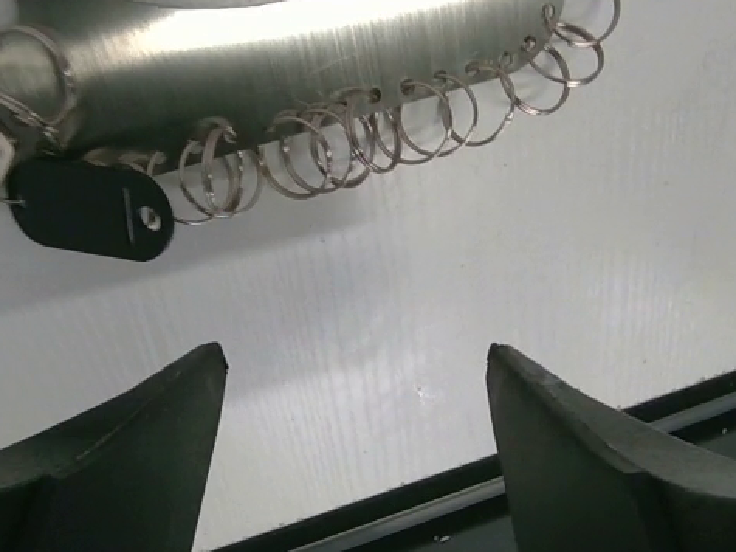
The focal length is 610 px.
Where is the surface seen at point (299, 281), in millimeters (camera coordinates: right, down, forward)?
(-21, 2, 185)

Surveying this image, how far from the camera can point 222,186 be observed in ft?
0.540

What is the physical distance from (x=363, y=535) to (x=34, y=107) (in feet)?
0.653

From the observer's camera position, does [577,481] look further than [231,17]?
No

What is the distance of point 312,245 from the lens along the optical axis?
7.12 inches

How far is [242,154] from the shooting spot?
162 millimetres

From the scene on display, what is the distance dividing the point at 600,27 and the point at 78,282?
16.6 centimetres

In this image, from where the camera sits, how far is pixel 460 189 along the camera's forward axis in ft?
0.619

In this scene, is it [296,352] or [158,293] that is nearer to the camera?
[158,293]

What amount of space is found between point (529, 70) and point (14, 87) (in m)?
0.135

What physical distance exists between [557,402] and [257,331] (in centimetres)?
10.7

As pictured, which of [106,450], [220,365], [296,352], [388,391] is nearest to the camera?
[106,450]

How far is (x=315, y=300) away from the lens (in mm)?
190

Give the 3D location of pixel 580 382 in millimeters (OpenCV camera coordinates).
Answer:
(87, 44, 250)

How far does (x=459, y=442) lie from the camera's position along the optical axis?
0.796 ft

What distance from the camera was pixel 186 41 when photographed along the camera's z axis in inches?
5.71

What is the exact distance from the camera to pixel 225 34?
0.483ft
